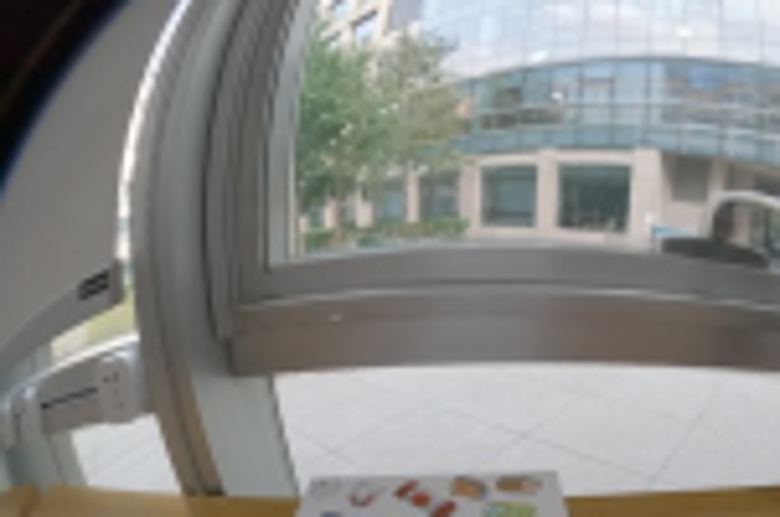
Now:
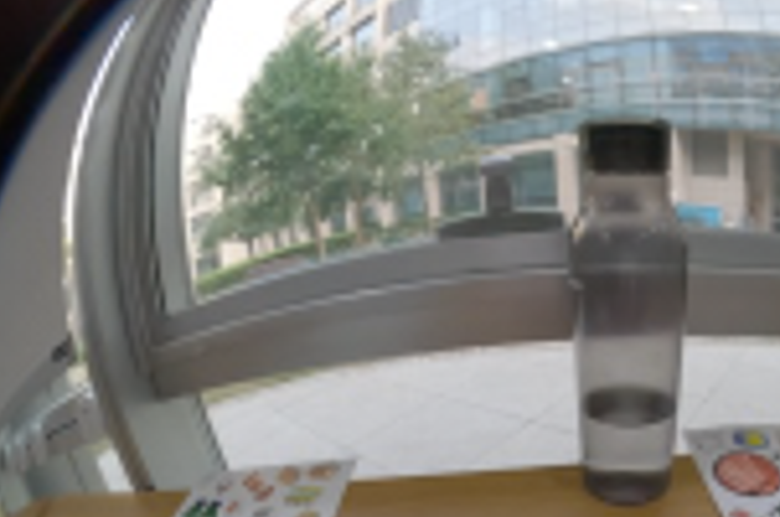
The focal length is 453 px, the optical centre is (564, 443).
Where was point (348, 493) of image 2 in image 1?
[567, 509]
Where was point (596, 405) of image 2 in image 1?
out of view
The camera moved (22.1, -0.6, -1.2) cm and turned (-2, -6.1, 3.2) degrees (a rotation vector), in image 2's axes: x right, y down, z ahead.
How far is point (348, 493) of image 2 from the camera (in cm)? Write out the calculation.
Match in image 1: (567, 509)
Lens distortion: too large to triangulate
Depth by eye ≈ 34.7 cm
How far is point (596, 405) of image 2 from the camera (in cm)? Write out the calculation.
Match in image 1: out of view, so can't triangulate
Depth by eye ≈ 29.0 cm
